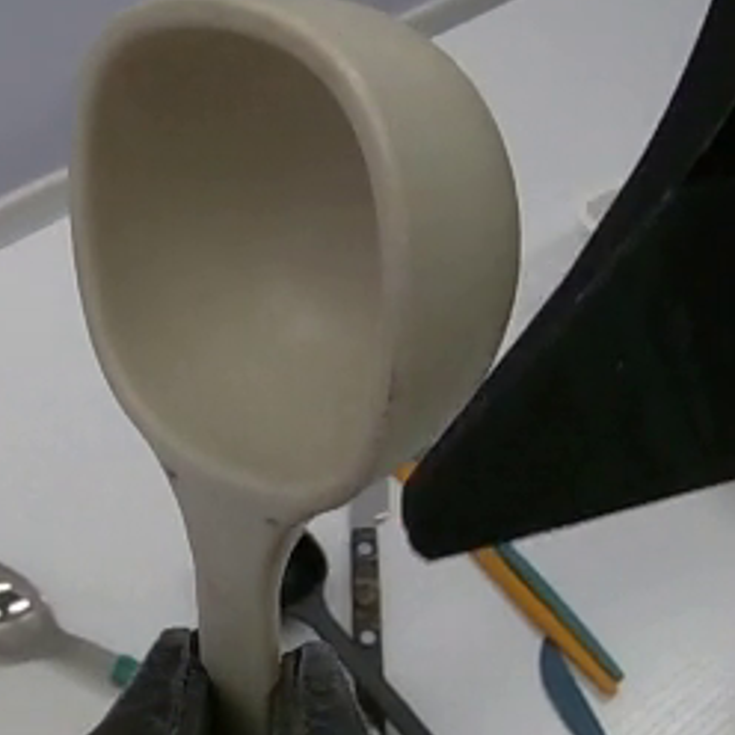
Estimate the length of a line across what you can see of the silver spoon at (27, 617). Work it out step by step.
Real size: about 3.3 cm
Opposite edges: (6, 661), (41, 592)
Size in pixels = sqrt((41 - 6)^2 + (661 - 592)^2) = 77 px
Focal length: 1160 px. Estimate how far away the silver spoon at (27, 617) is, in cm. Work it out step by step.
Distance = focal length * real size / size in pixels = 1160 * 3.3 / 77 = 49.7 cm
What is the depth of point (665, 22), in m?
0.769
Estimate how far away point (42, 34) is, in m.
0.628
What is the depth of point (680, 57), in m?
0.744
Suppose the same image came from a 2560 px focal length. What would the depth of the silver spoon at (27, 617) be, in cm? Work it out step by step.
Distance = focal length * real size / size in pixels = 2560 * 3.3 / 77 = 109.7 cm
